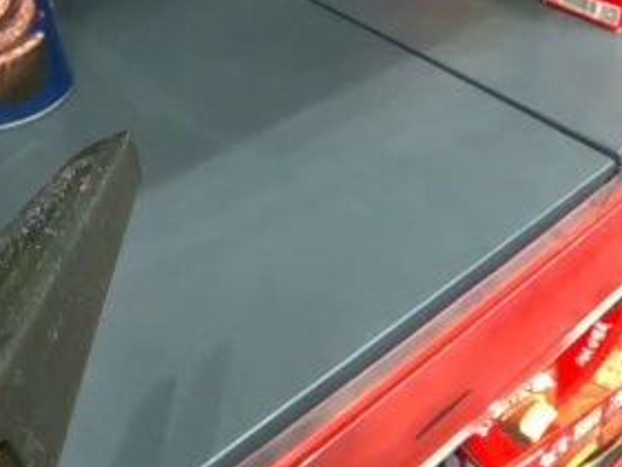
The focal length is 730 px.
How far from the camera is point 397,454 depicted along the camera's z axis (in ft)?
0.841

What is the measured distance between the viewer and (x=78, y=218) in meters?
0.102

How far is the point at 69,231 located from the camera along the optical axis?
0.099m

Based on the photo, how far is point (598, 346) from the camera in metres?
0.556

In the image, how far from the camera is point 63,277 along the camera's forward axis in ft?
0.311

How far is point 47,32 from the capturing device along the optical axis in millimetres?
365
